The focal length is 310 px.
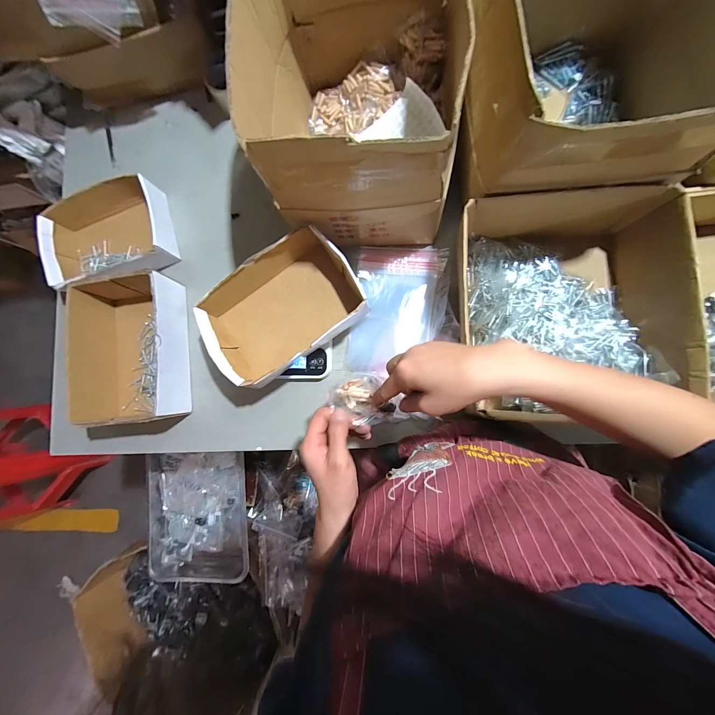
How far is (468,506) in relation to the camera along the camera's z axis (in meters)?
0.279

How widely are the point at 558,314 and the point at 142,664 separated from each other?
1.554m

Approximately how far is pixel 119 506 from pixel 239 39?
185.6 centimetres

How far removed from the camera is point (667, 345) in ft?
1.360

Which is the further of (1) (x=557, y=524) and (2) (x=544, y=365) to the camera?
(2) (x=544, y=365)

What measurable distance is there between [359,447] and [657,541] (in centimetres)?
38.8

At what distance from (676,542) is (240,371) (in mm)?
531

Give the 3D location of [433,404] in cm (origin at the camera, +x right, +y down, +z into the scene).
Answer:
(7.4, 4.6, 30.3)

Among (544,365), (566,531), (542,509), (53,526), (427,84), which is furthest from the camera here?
(53,526)

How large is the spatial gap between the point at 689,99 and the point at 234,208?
729 millimetres

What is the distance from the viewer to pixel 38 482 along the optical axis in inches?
54.01

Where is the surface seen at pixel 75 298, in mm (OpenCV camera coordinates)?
(-498, -104, 547)

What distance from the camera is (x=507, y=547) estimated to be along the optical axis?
21.5 cm

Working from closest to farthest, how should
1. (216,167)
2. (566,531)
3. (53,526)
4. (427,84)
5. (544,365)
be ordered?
(566,531), (544,365), (427,84), (216,167), (53,526)

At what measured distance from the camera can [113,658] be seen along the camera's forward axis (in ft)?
3.225

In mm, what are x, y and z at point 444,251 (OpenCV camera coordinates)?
(153, -185, 543)

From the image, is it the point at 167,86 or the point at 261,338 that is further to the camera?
the point at 167,86

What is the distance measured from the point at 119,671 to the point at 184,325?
1201 millimetres

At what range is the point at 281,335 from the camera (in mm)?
549

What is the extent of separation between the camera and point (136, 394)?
0.598 m

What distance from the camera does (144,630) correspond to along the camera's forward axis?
1033mm

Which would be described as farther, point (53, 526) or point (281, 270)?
point (53, 526)

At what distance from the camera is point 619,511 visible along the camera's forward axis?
22.2 cm
